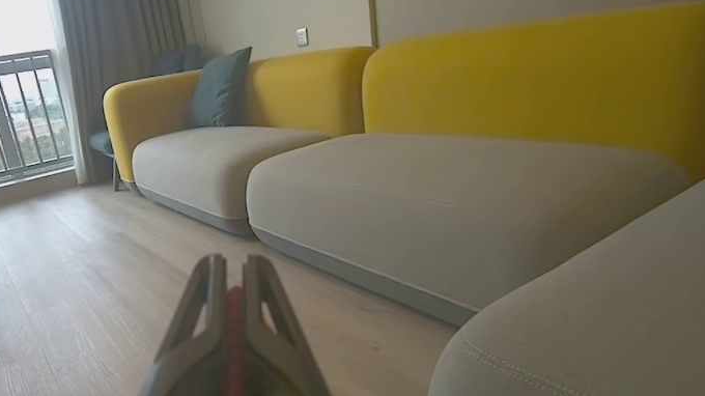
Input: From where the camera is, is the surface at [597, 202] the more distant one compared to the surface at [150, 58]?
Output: nope
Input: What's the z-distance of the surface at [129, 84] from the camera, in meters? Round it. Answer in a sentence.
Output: The estimated depth of the surface at [129, 84] from the camera is 2.6 m.
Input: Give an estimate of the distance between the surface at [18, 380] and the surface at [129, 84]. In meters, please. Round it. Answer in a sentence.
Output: The actual distance between the surface at [18, 380] and the surface at [129, 84] is close to 1.8 m.
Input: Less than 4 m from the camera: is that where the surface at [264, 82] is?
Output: yep
